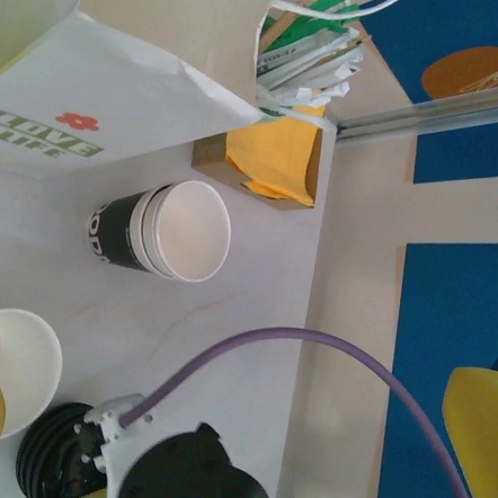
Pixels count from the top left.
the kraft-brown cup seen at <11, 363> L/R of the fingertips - Left.
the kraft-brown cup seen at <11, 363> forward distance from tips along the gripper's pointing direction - 213 mm.
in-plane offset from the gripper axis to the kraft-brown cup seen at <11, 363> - Left by 173 mm, down by 191 mm.
